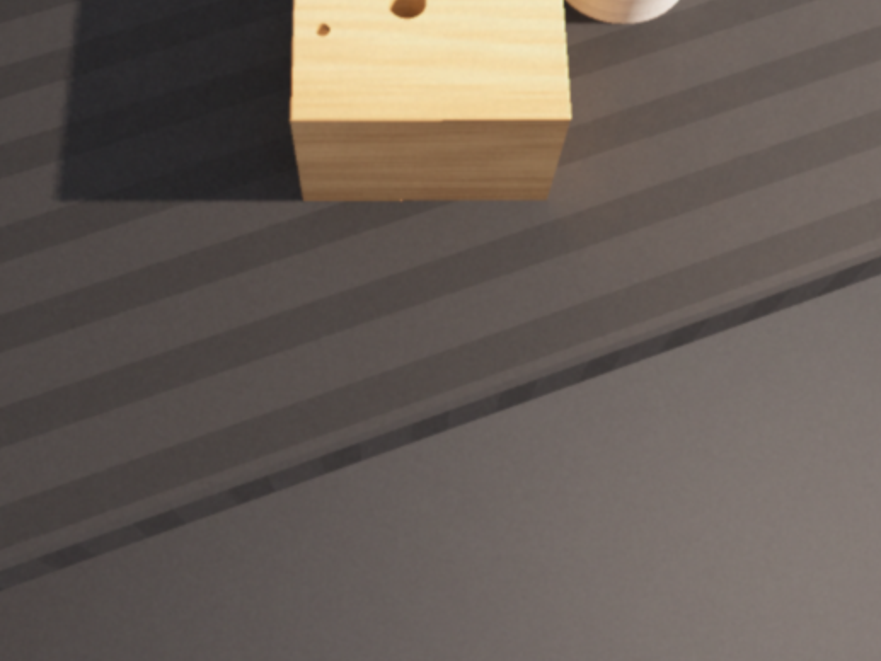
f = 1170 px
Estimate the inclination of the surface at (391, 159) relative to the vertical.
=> 0 degrees
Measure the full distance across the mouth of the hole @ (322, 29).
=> 0.5 cm
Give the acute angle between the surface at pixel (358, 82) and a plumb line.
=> 90 degrees
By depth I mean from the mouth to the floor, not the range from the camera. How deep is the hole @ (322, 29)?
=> 0.3 cm
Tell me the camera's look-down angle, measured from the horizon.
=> 71 degrees
